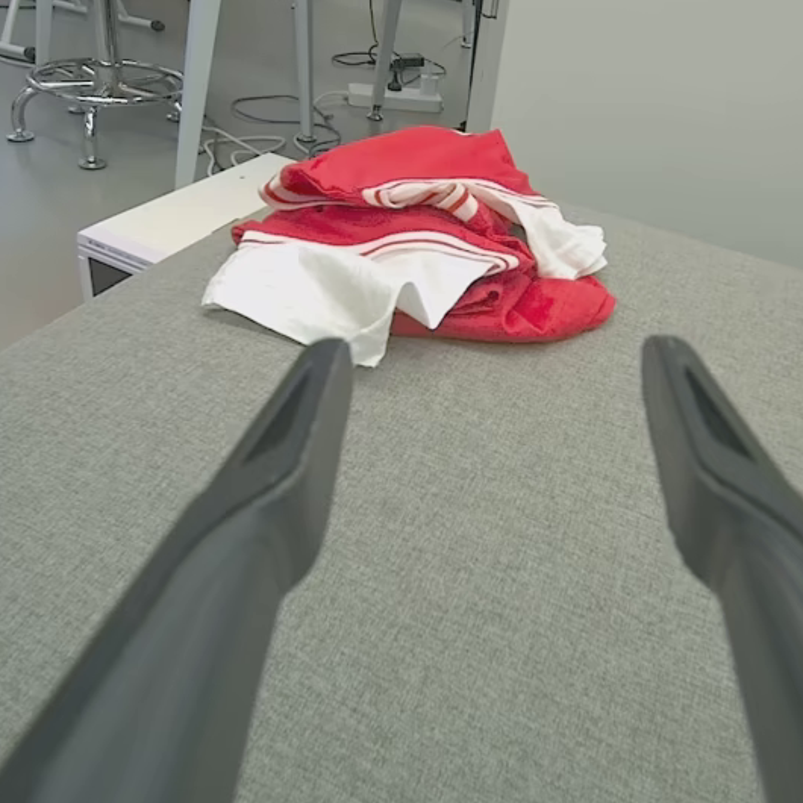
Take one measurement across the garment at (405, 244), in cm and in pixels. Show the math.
Physical span ≈ 18.4 cm
Endpoints: (219, 271), (569, 222)
Span in pixels = √((569 − 219)² + (271 − 222)²) = 353 px
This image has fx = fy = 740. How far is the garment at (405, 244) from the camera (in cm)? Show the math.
Distance from the camera = focal length × physical span ÷ span in pixels = 740 × 18.4 ÷ 353 = 38.6 cm
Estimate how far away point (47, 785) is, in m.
0.05
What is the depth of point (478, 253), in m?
0.36
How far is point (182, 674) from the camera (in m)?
0.06
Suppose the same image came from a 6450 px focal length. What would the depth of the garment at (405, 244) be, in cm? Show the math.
Distance from the camera = focal length × physical span ÷ span in pixels = 6450 × 18.4 ÷ 353 = 336.2 cm
